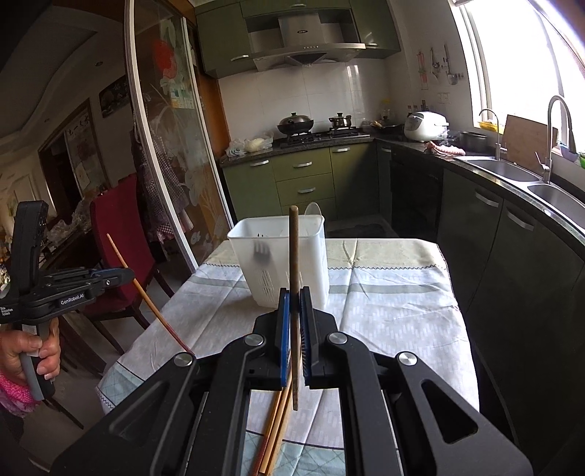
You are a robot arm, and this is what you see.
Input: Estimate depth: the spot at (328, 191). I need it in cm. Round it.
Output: roughly 181cm
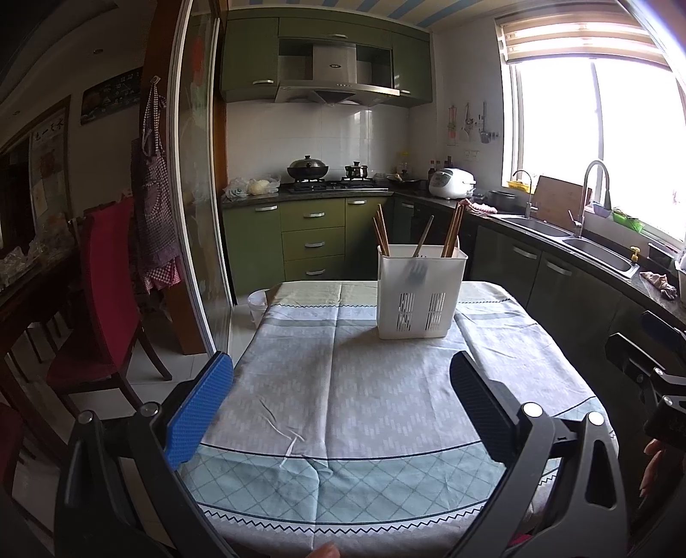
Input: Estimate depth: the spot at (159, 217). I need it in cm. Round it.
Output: roughly 93cm
